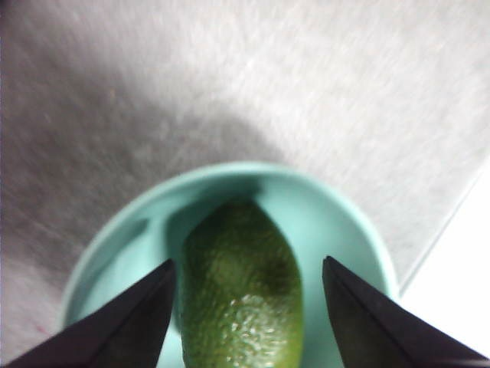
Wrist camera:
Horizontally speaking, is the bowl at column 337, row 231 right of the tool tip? yes
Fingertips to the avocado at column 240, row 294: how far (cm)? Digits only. 1.0
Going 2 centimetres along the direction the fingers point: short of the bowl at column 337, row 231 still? yes
